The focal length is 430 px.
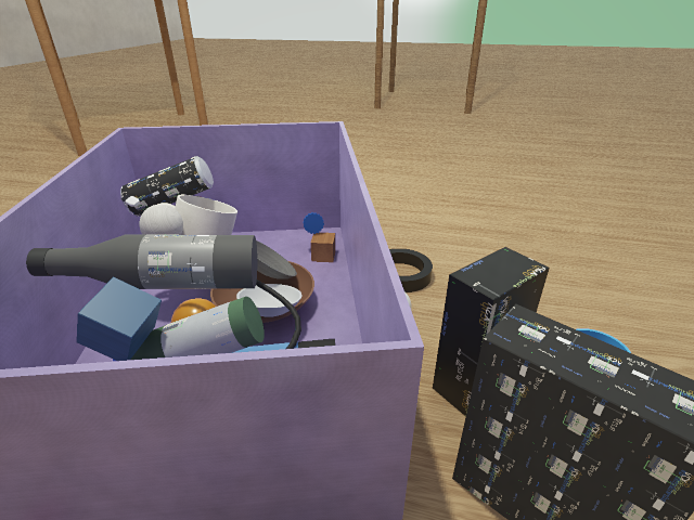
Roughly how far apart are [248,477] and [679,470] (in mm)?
301

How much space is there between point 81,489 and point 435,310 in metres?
0.492

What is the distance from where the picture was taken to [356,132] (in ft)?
5.007

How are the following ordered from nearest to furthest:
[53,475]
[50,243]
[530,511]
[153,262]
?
[53,475]
[530,511]
[153,262]
[50,243]

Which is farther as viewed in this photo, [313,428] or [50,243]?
[50,243]

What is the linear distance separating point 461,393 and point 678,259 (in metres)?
0.592

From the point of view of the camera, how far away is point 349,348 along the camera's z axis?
0.937ft

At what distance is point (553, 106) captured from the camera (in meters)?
1.868

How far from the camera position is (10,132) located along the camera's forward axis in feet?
5.045

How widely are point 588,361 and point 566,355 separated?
1.5cm

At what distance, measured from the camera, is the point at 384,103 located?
1.932 metres

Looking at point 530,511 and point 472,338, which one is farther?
point 472,338

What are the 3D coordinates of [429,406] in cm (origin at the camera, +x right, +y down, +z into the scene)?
(10.0, 17.6, 51.3)

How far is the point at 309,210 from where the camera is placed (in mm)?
874

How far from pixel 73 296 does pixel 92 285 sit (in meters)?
0.054

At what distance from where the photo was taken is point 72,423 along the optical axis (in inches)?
11.47

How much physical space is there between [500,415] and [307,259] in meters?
0.499

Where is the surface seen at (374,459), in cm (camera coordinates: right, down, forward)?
(2.3, 16.3, 34.8)

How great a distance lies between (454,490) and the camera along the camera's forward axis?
42.7cm

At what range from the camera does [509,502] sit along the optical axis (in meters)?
0.391

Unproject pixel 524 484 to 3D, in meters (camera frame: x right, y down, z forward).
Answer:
(0.153, 0.194, 0.368)

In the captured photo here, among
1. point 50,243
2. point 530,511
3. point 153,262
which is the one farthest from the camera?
point 50,243

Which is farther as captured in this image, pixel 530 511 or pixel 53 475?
pixel 530 511
